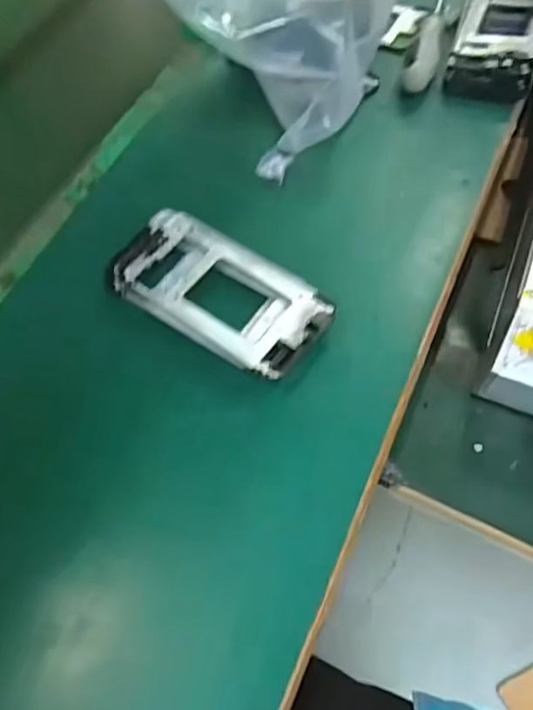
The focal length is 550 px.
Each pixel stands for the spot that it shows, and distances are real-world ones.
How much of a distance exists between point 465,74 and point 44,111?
624 millimetres

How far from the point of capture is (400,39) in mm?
563

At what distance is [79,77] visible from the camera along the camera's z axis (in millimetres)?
843

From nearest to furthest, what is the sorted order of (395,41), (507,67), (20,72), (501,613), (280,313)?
(280,313) < (507,67) < (395,41) < (20,72) < (501,613)

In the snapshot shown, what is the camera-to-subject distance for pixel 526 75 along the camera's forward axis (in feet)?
1.586

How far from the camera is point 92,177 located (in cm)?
49.3

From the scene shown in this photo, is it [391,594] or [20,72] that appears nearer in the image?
[20,72]

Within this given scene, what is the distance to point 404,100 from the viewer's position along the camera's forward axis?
1.686 feet

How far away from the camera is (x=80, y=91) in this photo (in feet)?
2.803

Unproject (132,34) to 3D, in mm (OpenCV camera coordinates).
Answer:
(-211, -508, 863)

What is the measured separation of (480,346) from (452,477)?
138 millimetres

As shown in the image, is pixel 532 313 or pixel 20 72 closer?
pixel 532 313

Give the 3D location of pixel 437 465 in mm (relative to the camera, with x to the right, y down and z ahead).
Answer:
(154, 99, 492)

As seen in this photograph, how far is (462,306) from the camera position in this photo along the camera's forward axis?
56.5 centimetres

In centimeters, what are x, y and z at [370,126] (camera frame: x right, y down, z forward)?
(9.6, -21.0, 50.2)

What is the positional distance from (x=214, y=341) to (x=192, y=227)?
10.4cm

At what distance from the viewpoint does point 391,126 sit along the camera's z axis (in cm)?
50.3

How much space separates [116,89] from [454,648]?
44.21 inches

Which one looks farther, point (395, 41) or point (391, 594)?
point (391, 594)

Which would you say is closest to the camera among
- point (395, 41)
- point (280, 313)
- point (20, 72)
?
point (280, 313)

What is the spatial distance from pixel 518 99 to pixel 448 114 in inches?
2.41

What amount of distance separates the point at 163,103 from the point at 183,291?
0.230 meters

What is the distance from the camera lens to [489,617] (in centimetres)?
97.1
